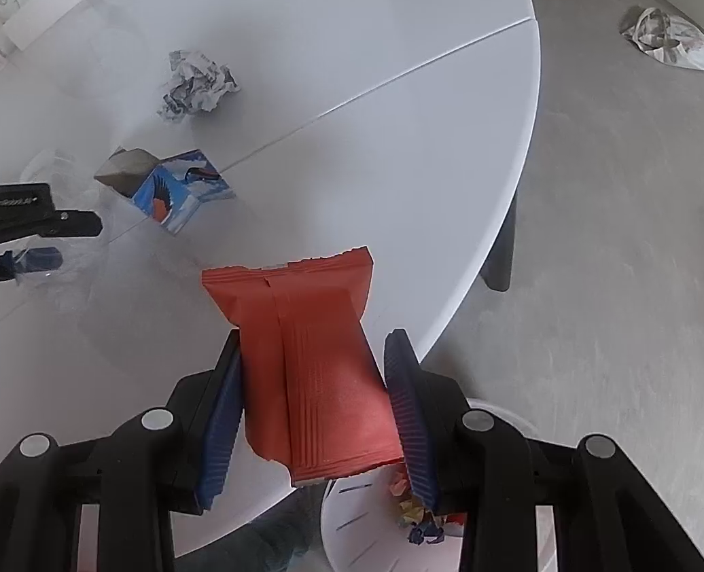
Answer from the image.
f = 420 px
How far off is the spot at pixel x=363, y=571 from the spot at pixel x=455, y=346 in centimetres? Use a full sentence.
The actual distance between the spot at pixel x=455, y=346 and the spot at pixel x=363, y=571 is close to 60.2 centimetres.
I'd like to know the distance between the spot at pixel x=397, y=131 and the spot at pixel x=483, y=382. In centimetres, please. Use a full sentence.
In the real scene, the spot at pixel x=397, y=131 and the spot at pixel x=483, y=382 are separated by 75.0 centimetres, point to point.
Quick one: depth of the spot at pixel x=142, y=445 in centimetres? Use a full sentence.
Looking through the camera, the spot at pixel x=142, y=445 is about 7.0 centimetres away.
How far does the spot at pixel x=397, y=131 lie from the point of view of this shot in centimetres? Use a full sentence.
From the lens, the spot at pixel x=397, y=131 is about 25.4 centimetres away.
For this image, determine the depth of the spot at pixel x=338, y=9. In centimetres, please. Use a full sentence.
From the viewpoint of this photo, the spot at pixel x=338, y=9 is 31.4 centimetres away.
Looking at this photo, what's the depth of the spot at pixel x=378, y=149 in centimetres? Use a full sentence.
In this image, the depth of the spot at pixel x=378, y=149 is roughly 25.4 centimetres.
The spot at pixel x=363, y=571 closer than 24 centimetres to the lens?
no
